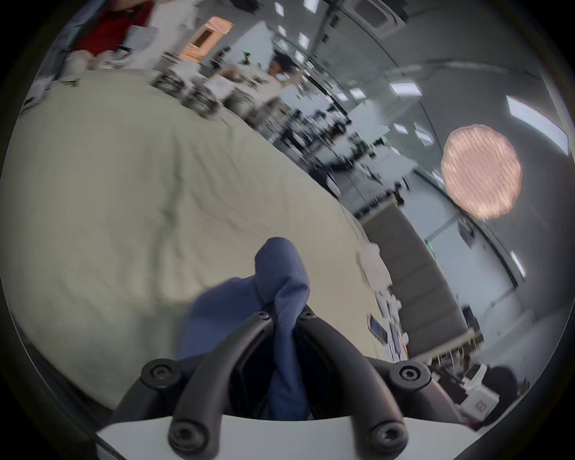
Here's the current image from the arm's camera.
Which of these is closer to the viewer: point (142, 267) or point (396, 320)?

point (142, 267)

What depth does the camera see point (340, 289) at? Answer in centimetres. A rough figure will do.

48

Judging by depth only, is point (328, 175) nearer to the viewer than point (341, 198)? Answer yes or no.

Yes.

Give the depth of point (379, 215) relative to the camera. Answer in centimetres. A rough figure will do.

126

